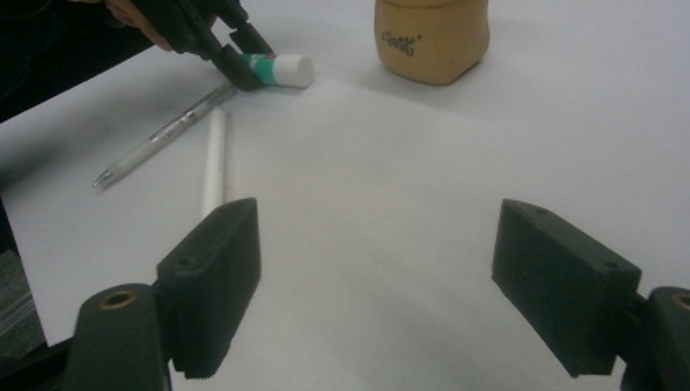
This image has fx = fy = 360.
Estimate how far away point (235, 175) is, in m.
0.249
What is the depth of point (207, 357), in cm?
7.0
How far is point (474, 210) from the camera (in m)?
0.183
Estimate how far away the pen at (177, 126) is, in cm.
29.7
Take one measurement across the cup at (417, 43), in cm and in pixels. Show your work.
Actual size ≈ 8.2 cm
Endpoints: (376, 43), (489, 43)
Size in the image = 489 − 376 = 113 px
